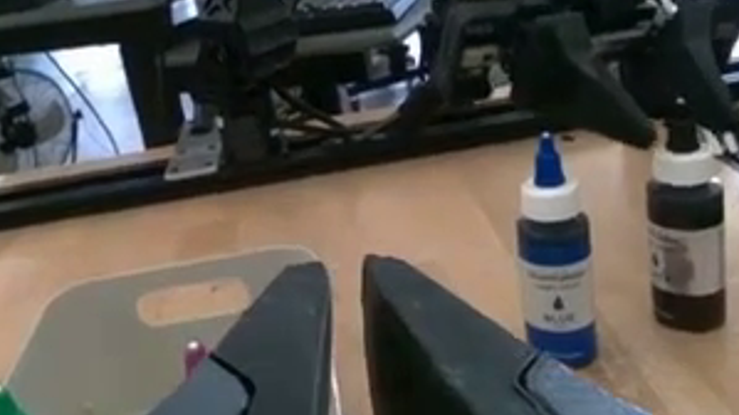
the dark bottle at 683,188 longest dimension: 11.3 cm
